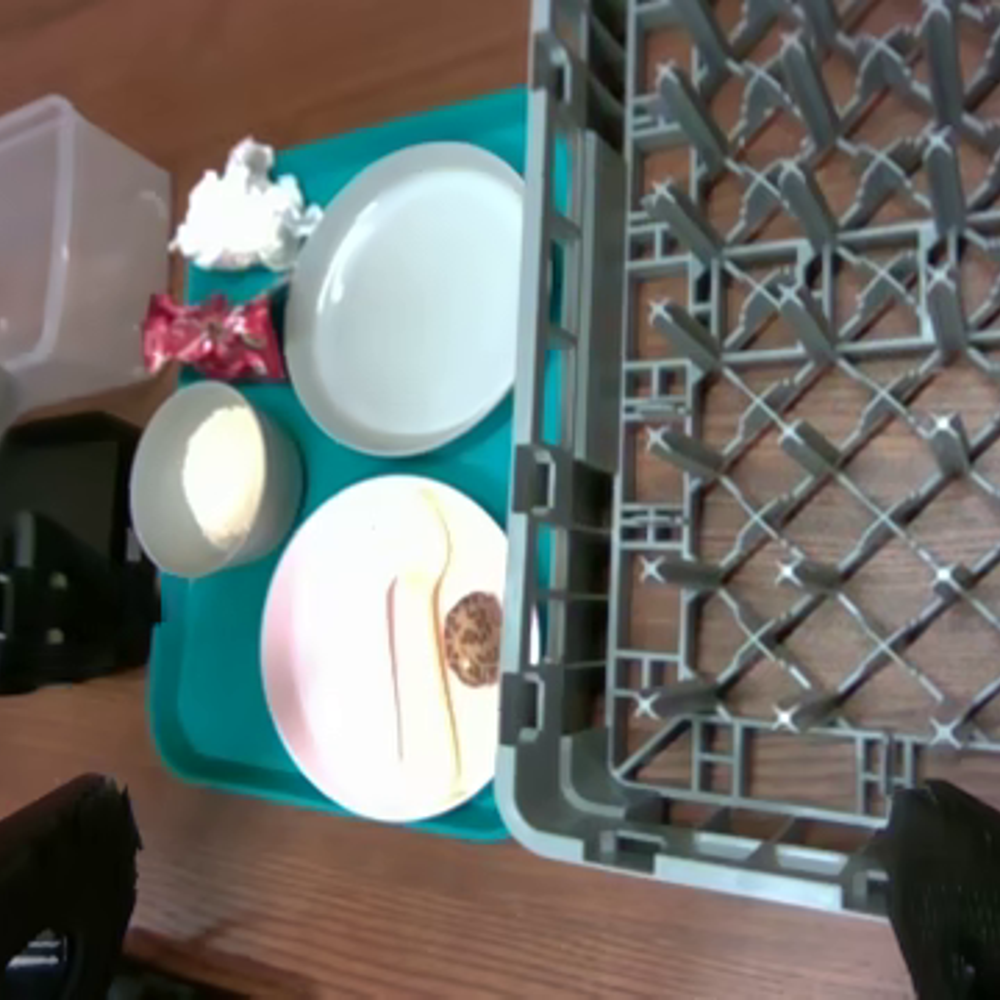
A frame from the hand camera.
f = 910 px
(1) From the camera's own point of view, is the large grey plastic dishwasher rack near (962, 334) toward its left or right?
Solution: right
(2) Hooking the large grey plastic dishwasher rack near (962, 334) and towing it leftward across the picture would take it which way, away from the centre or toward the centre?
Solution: toward the centre
